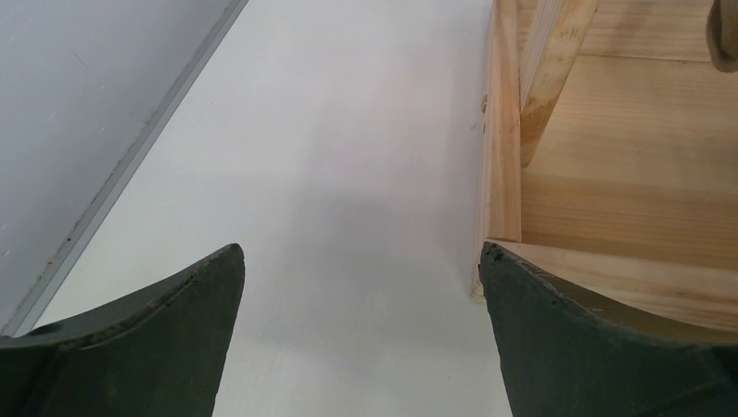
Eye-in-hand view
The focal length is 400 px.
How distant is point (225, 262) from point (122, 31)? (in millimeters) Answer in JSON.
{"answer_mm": 305}
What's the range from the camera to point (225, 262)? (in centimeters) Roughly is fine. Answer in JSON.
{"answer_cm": 13}
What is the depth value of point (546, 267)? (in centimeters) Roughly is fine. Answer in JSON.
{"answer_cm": 18}
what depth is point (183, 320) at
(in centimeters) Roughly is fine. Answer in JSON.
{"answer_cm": 10}
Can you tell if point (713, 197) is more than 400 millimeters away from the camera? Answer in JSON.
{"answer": false}
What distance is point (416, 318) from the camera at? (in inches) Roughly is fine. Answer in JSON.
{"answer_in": 9}
